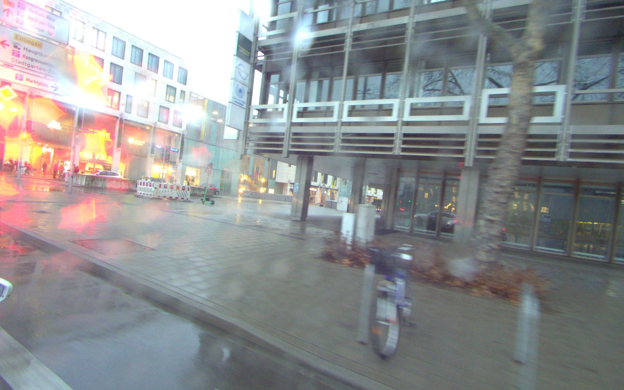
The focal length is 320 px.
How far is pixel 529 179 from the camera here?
13.6 meters

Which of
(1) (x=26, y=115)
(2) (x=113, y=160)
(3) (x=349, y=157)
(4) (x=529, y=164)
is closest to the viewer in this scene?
(4) (x=529, y=164)

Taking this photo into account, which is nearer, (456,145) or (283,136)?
(456,145)

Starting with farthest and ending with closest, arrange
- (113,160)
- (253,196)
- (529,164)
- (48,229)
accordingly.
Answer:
1. (253,196)
2. (113,160)
3. (529,164)
4. (48,229)

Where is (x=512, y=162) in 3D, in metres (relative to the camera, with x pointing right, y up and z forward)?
(4.18, 0.84, 6.74)

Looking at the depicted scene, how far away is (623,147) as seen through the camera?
32.0ft

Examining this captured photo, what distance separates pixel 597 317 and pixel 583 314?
7.5 inches

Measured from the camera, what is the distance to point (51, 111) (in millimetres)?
42343

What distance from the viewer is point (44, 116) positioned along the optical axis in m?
41.7

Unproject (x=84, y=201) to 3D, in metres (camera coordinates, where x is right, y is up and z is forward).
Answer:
(-10.60, 0.13, 14.82)

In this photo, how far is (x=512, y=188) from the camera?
6.78 m

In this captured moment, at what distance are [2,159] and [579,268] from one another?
5753cm

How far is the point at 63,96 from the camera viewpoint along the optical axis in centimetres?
1210

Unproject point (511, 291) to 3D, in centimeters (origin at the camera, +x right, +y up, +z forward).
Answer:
(356, -151, 577)

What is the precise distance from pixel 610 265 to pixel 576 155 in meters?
4.59

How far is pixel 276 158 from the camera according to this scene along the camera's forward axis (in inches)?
714

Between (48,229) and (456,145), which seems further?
(456,145)

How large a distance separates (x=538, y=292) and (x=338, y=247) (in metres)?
4.14

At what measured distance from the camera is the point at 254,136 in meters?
15.6

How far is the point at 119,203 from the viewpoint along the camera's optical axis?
48.8 feet

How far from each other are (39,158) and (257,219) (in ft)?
162

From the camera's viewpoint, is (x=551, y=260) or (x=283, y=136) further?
(x=283, y=136)

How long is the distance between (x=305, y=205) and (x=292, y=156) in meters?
2.50
